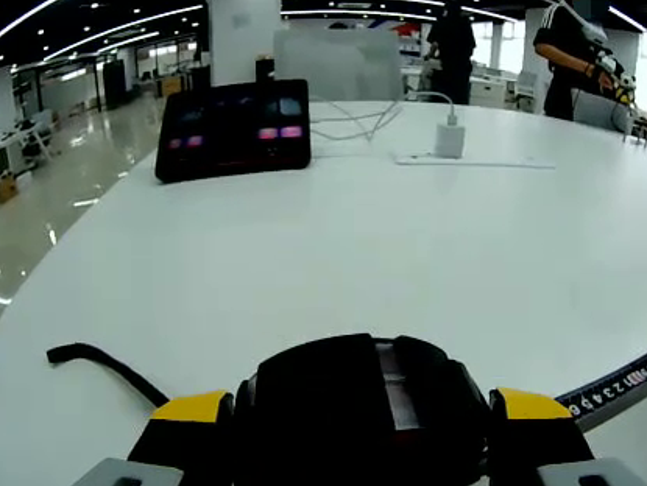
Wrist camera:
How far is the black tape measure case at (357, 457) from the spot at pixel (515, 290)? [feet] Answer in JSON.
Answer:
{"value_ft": 0.7}
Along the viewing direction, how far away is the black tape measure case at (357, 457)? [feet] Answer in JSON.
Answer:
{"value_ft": 0.2}
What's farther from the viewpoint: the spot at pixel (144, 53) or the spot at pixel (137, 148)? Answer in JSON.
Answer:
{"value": "spot at pixel (144, 53)"}
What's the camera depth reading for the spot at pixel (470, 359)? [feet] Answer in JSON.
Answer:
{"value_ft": 0.6}
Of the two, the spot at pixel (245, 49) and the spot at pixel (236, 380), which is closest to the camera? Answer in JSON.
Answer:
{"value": "spot at pixel (236, 380)"}
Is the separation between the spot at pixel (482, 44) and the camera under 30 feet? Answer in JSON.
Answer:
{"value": true}
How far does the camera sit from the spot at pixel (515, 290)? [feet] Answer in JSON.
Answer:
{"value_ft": 0.7}
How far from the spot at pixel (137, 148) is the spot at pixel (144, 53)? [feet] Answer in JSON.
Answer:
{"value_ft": 8.9}
